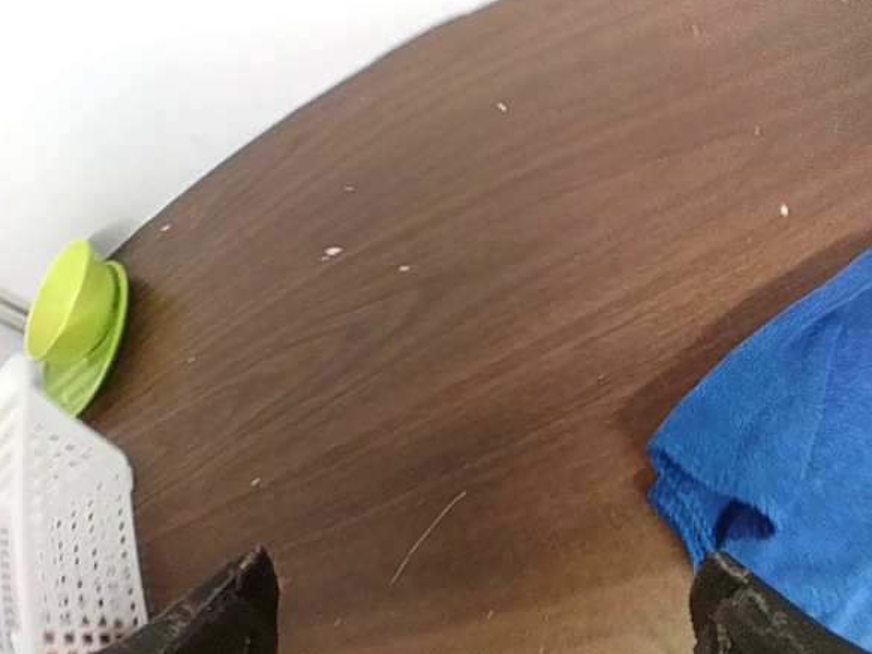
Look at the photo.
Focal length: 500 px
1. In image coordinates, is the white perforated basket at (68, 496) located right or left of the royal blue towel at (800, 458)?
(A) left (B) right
(A) left
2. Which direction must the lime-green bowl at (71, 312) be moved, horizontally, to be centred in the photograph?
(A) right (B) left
(A) right
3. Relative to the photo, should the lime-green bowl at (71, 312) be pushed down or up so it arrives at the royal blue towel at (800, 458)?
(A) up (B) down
(B) down
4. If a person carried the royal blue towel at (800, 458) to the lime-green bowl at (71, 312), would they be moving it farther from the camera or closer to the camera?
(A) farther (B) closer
(A) farther
